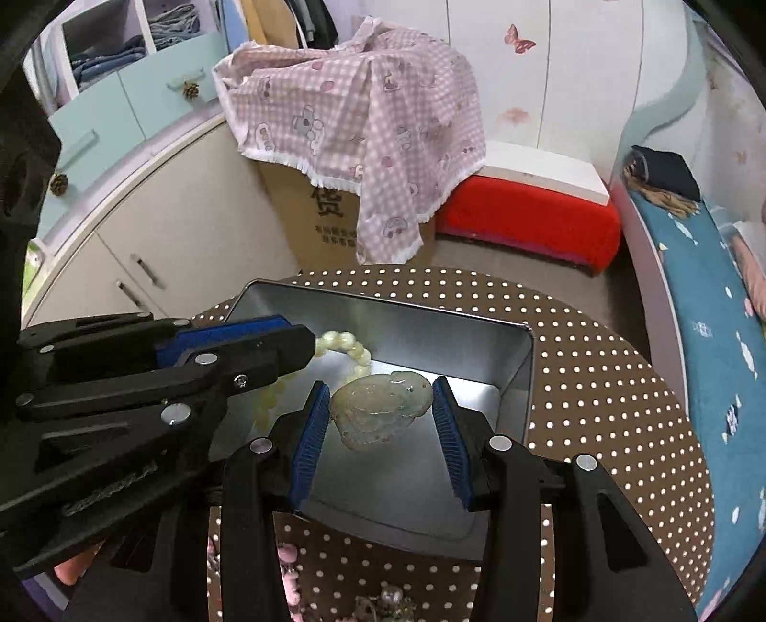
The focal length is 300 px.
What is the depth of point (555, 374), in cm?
16.2
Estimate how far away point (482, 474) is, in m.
0.065
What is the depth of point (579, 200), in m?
0.821
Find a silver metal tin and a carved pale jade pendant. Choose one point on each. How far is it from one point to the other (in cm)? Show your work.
Silver metal tin: pixel (515, 364), depth ≈ 12.7 cm
Carved pale jade pendant: pixel (378, 409), depth ≈ 10.7 cm
Difference across the image ≈ 6.5 cm
Depth difference = 12.7 - 10.7 = 2.0 cm
Total distance = √(difference across the image² + depth difference²) = √(6.5² + 2.0²) = 6.8 cm
